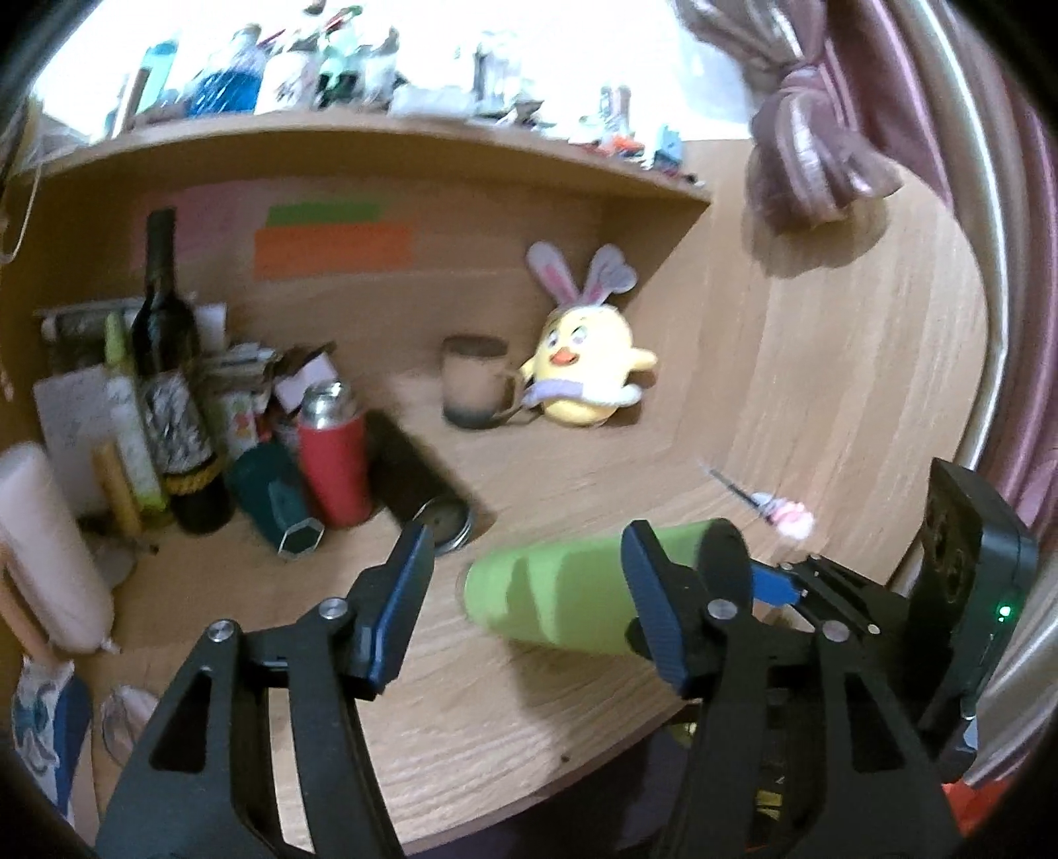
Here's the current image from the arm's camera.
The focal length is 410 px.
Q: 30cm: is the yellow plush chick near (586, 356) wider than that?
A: no
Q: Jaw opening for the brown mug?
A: about 11.0cm
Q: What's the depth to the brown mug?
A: about 51.8cm
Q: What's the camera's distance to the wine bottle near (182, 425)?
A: about 24.9cm
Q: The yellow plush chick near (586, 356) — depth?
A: about 54.7cm
